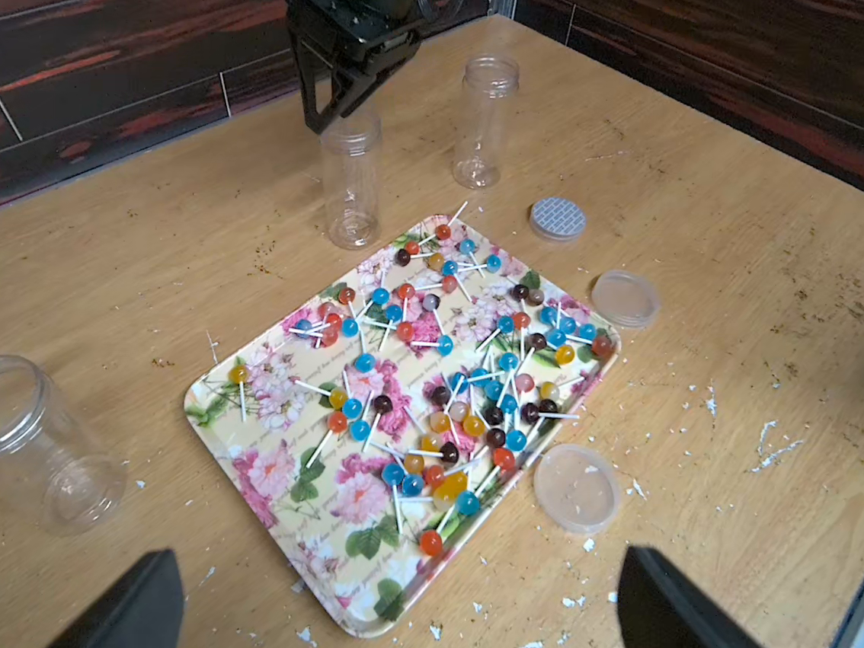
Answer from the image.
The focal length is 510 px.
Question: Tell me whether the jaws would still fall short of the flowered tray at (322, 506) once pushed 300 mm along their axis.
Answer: no

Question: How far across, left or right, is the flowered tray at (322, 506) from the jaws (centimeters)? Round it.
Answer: left: 4 cm

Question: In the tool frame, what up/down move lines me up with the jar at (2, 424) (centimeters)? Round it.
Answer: down: 10 cm

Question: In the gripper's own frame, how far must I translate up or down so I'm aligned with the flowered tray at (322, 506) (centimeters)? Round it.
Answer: down: 19 cm

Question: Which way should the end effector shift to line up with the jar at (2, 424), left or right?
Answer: left

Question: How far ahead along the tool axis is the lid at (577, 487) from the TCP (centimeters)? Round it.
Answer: ~19 cm

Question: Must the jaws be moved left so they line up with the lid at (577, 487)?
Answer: no

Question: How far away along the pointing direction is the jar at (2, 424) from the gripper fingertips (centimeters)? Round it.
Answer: ~15 cm

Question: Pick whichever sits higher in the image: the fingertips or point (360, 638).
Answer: the fingertips

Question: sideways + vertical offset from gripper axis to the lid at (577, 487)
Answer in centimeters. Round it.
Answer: right: 13 cm, down: 19 cm

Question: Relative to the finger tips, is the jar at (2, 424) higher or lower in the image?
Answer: higher

